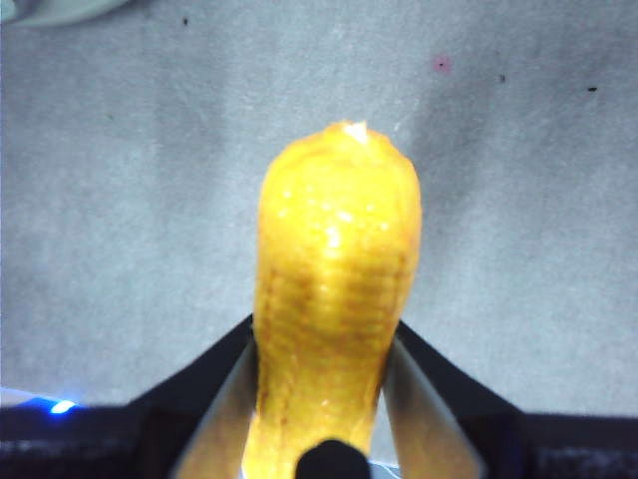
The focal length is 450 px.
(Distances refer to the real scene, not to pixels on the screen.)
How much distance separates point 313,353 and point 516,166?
0.217 meters

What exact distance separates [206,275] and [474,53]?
215mm

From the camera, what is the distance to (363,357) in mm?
107

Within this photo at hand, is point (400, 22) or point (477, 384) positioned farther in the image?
point (400, 22)

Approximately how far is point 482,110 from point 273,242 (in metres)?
0.217

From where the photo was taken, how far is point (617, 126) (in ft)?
0.882

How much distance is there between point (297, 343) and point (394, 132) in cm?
20.0

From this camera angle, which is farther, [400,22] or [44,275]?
[44,275]

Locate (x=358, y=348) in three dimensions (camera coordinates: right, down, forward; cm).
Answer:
(0.7, 2.6, 10.6)

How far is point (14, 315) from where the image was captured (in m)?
0.298

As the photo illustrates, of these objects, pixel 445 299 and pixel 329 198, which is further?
pixel 445 299

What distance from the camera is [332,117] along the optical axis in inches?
11.00

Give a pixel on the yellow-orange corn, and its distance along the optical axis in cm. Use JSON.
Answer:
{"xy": [334, 280], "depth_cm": 9.8}

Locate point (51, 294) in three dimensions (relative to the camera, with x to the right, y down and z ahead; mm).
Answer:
(-181, 37, 296)

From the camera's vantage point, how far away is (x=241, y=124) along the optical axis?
0.283m

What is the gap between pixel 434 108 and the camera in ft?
0.903

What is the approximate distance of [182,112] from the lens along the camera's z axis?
0.934 feet

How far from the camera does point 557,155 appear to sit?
27.2 cm
